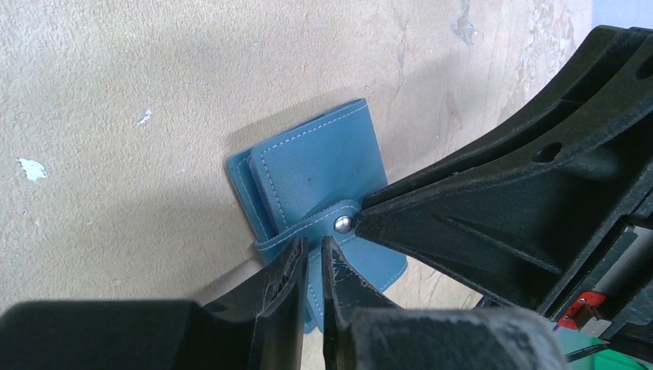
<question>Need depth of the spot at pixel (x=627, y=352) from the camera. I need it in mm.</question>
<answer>301 millimetres</answer>
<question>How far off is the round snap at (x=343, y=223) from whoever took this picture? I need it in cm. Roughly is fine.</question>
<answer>16 centimetres</answer>
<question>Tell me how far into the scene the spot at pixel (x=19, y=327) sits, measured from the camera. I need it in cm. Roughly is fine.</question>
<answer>3 centimetres</answer>
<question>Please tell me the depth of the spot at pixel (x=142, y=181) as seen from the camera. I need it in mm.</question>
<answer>121 millimetres</answer>
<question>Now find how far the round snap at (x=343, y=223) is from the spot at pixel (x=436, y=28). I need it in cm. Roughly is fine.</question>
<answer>16 centimetres</answer>
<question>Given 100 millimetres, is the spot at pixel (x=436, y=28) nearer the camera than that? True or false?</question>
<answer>False</answer>
